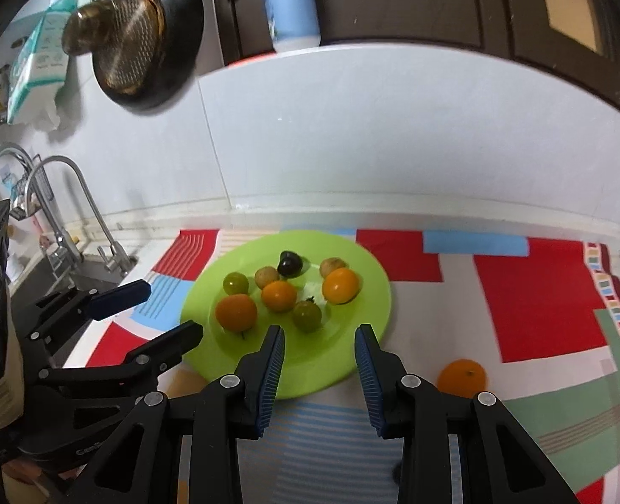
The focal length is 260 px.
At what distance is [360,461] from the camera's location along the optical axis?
0.138 metres

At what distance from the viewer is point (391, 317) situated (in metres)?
0.239

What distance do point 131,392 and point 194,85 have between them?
1.124 ft

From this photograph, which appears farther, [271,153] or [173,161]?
[173,161]

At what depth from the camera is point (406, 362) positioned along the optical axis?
0.650 ft

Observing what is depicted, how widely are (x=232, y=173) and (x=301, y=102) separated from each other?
14.1cm

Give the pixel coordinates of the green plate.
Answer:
[350,351]

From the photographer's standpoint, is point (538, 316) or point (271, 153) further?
point (271, 153)

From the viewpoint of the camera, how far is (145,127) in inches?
12.49

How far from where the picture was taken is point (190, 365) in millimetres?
221

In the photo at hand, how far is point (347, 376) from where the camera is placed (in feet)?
0.648

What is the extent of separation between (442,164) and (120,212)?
591 mm

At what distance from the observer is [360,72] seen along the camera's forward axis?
22.9 centimetres

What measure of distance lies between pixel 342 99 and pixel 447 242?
8.35 inches

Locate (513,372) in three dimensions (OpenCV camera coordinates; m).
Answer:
(0.180, 0.106, 0.161)

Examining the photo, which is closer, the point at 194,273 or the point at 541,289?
the point at 541,289

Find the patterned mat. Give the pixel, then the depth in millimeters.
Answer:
[540, 292], 215 millimeters

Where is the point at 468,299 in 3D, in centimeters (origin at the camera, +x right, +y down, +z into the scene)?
(16.8, 4.9, 23.7)

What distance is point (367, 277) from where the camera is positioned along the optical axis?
10.34 inches
